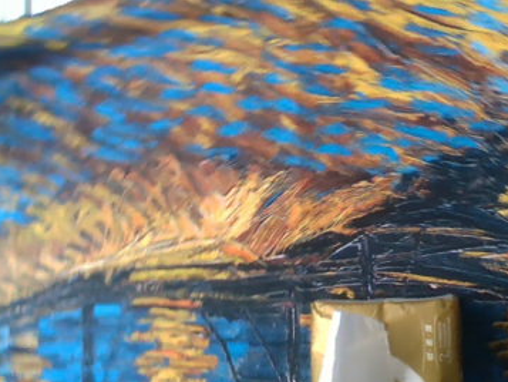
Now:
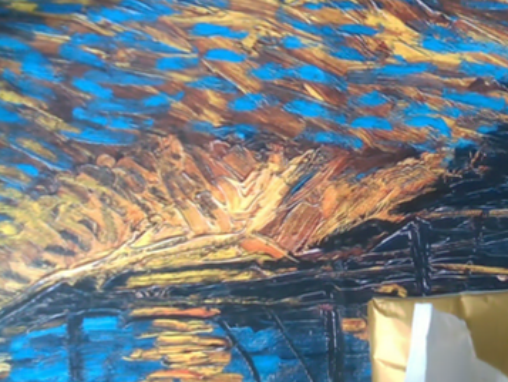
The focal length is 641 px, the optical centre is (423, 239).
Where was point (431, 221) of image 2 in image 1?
[377, 235]
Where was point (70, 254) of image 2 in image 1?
[86, 251]
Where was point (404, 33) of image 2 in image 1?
[366, 73]
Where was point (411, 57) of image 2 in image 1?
[370, 94]
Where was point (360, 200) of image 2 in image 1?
[320, 215]
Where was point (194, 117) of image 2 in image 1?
[189, 140]
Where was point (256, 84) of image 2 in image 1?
[241, 114]
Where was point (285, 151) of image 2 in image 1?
[261, 171]
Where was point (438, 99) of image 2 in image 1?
[390, 130]
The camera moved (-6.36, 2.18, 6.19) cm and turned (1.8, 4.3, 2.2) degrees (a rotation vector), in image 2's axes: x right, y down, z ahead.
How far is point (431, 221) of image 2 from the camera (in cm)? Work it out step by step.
Match in image 1: (377, 235)
Lens distortion: small
Without the rotation = (377, 235) rotated by (-1.8, -4.3, -2.2) degrees = (329, 258)
Shift in x = 329 - 431 = -102 px
Pixels from centre = 329 - 423 = -94 px
Depth = (focal length * move right - pixels from centre * move ahead) / shift = (641 * (-6.36) - (-94) * 6.19) / (-102) = (-4076.76 - (-581.86)) / (-102) = -3494.9 / (-102) = 34.3 cm
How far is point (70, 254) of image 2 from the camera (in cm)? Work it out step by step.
Match in image 1: (86, 251)
Lens distortion: small
Without the rotation = (86, 251) rotated by (-1.8, -4.3, -2.2) degrees = (23, 287)
Shift in x = 23 - 70 = -47 px
Pixels from centre = 23 - 423 = -400 px
Depth = (focal length * move right - pixels from centre * move ahead) / shift = (641 * (-6.36) - (-400) * 6.19) / (-47) = (-4076.76 - (-2476)) / (-47) = -1600.76 / (-47) = 34.1 cm
